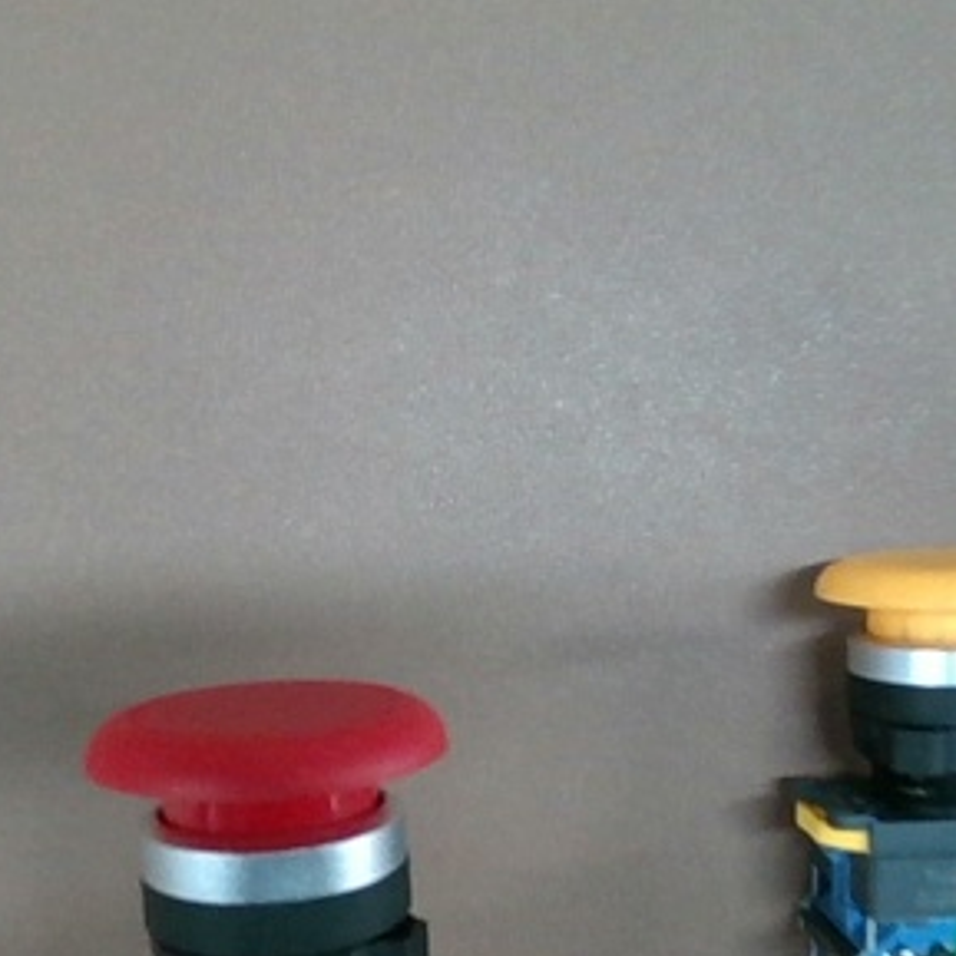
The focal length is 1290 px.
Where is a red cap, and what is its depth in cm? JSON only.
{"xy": [262, 765], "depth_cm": 12.9}
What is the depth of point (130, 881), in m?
0.216
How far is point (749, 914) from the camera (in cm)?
21.7
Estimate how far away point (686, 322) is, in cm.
20.7
